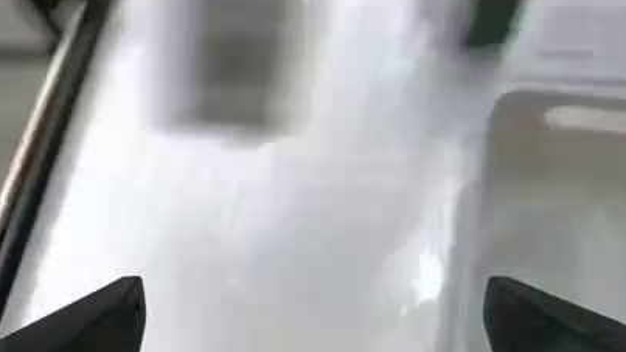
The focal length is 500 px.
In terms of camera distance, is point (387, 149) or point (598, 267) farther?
point (387, 149)

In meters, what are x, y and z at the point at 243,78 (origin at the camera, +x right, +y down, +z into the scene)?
(-0.065, -0.089, 0.465)

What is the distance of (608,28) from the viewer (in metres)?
0.45

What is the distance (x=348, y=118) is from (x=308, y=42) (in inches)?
3.70

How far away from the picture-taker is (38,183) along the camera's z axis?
0.42m

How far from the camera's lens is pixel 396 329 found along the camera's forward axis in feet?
1.13

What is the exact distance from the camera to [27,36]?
5.868 feet

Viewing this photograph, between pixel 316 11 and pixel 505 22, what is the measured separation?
0.561 ft

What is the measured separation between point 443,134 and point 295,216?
0.14 meters

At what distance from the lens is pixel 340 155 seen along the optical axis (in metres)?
0.42

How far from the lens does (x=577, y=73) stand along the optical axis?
430mm

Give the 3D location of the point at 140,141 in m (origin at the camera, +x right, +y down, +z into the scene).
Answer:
(-0.154, -0.031, 0.442)

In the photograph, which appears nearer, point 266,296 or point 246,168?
point 266,296

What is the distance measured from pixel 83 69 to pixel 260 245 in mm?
267

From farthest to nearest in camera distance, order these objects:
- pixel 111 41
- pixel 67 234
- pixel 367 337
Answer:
pixel 111 41, pixel 67 234, pixel 367 337

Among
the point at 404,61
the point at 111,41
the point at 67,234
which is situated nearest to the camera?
the point at 67,234

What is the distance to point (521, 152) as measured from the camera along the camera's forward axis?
400 mm

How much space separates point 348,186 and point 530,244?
137 mm

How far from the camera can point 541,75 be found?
433mm

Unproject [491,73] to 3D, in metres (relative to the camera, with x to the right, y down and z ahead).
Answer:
(0.147, -0.085, 0.439)

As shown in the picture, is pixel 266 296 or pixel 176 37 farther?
pixel 176 37

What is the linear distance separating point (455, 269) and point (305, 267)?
0.11 metres

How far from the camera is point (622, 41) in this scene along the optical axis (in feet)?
1.45
